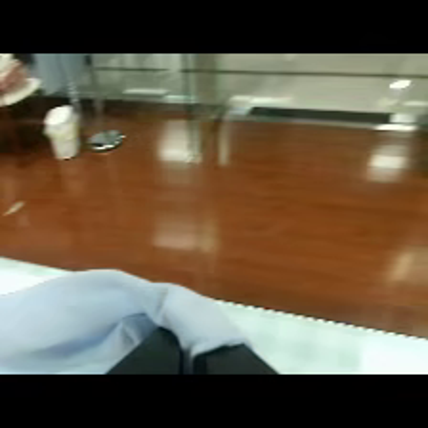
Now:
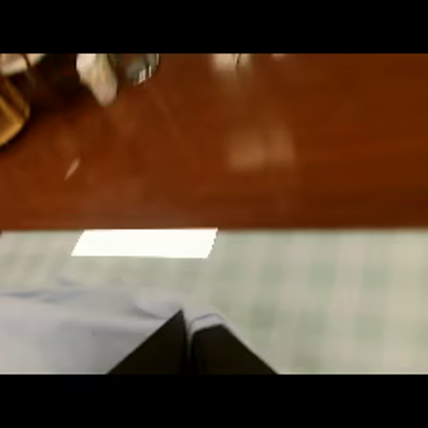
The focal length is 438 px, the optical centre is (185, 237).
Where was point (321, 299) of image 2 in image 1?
[270, 358]
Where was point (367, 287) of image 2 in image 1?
[307, 354]
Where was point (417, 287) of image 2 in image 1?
[345, 360]
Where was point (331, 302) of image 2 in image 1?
[277, 362]
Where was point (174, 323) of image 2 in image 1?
on the gripper
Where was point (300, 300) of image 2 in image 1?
hidden
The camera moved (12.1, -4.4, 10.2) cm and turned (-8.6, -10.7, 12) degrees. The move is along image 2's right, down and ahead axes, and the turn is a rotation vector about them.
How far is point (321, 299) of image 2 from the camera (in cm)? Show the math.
Match in image 1: (270, 358)
Lens distortion: small
Without the rotation = (270, 358) rotated by (8.6, 10.7, -12) degrees = (373, 265)
Shift in x = 373 - 321 = 52 px
Pixels from centre = 373 - 185 = 188 px
Depth = (focal length * move right - pixels from centre * move ahead) / shift = (438 * 12.1 - 188 * 10.2) / 52 = (5299.8 - 1917.6) / 52 = 3382.2 / 52 = 65.0 cm
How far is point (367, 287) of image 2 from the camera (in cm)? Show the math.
Match in image 1: (307, 354)
Lens distortion: small
Without the rotation = (307, 354) rotated by (8.6, 10.7, -12) degrees = (413, 254)
Shift in x = 413 - 367 = 46 px
Pixels from centre = 413 - 185 = 228 px
Depth = (focal length * move right - pixels from centre * move ahead) / shift = (438 * 12.1 - 228 * 10.2) / 46 = (5299.8 - 2325.6) / 46 = 2974.2 / 46 = 64.7 cm
